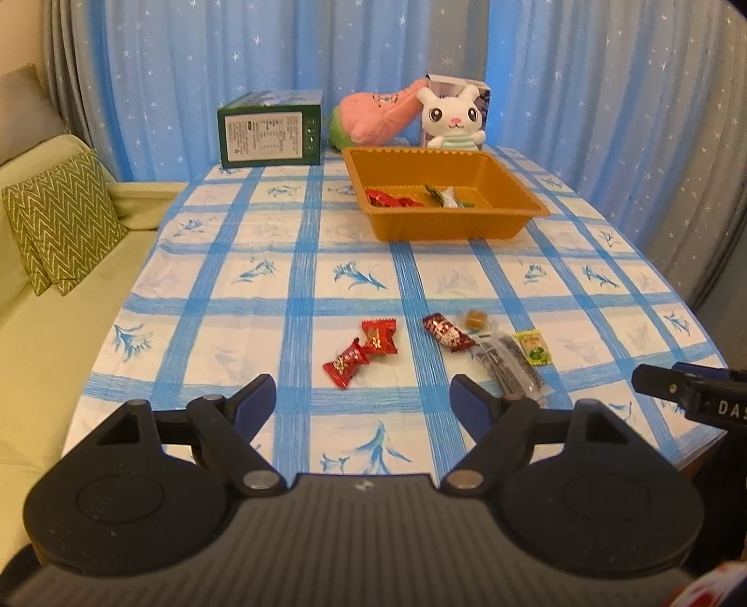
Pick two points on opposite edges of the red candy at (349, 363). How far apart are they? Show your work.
Actual size ~ 3.5 cm
Edge pixels: (331, 378), (363, 352)
Size in pixels = sqrt((363 - 331)**2 + (378 - 352)**2) = 41 px
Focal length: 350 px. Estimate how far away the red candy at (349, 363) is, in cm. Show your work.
Distance = focal length * actual size / size in pixels = 350 * 3.5 / 41 = 29.9 cm
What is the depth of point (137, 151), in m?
1.059
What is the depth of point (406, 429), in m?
0.257
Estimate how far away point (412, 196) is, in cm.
55.4
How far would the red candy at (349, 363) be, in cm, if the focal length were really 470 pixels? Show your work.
Distance = focal length * actual size / size in pixels = 470 * 3.5 / 41 = 40.1 cm
